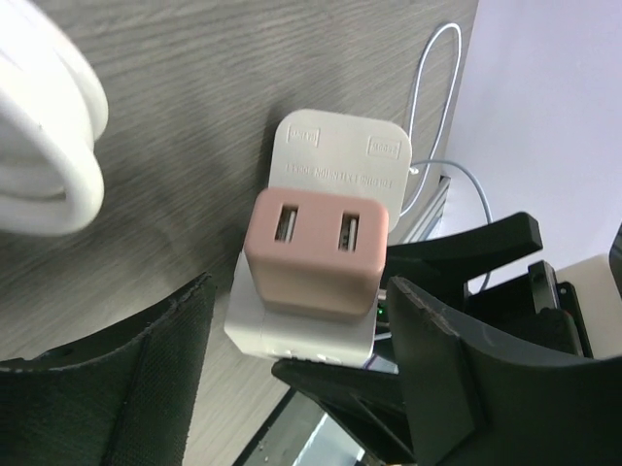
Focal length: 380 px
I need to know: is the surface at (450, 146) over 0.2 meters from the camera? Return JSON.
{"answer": true}

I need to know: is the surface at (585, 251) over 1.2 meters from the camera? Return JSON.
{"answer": false}

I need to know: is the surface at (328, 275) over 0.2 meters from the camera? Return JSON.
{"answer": false}

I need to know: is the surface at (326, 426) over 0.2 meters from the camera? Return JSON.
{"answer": true}

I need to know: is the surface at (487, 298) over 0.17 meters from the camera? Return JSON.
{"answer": true}

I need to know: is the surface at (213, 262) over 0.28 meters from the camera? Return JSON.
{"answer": false}

